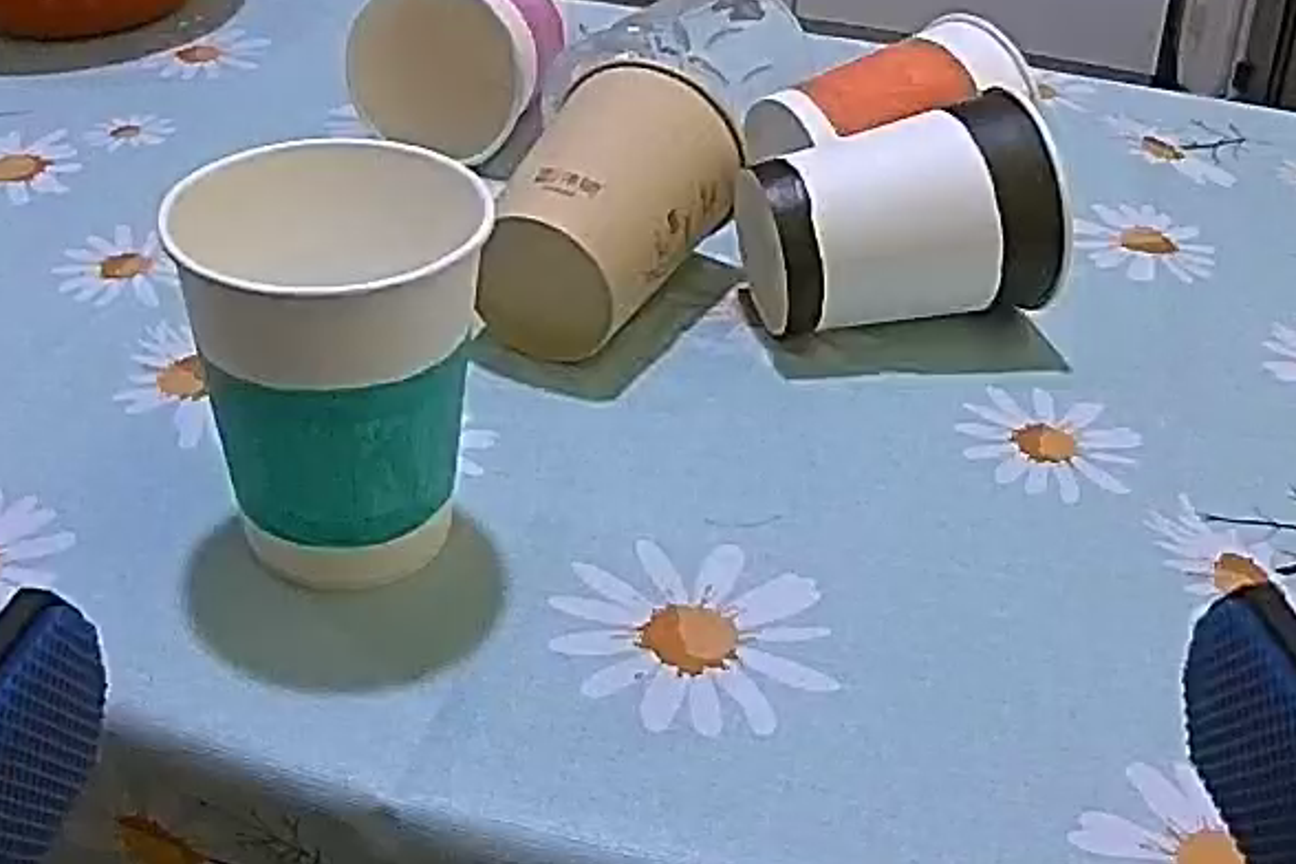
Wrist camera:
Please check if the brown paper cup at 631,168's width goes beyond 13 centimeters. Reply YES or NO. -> NO
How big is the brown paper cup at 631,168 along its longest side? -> roughly 10.2 centimeters
